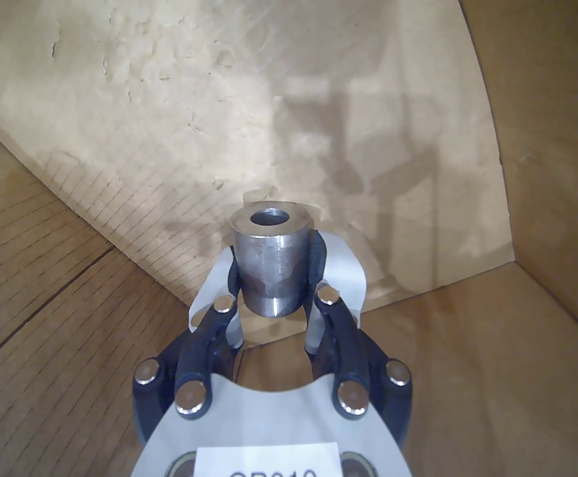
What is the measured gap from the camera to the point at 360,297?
0.292ft

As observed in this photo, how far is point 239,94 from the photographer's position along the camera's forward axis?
0.09m

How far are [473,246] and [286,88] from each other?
134 millimetres

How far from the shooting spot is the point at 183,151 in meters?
0.11

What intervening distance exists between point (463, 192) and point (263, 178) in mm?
103

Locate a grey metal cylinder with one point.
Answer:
(270, 262)

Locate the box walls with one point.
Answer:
(533, 120)

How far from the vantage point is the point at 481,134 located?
9.1 cm

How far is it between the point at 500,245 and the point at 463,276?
1.08 inches

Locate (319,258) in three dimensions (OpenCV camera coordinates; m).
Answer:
(0.016, 0.010, 0.098)

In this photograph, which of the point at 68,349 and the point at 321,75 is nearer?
the point at 321,75

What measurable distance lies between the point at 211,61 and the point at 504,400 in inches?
7.52

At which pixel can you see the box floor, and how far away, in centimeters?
(451,362), 10.6 centimeters

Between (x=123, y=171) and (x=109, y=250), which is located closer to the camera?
(x=123, y=171)

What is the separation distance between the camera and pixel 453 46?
0.08m

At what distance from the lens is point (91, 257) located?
133mm

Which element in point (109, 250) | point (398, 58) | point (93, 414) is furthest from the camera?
point (109, 250)

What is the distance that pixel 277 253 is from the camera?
0.304 ft

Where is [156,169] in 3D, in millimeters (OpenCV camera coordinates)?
(-68, -36, 114)

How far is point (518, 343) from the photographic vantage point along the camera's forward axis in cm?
9.7
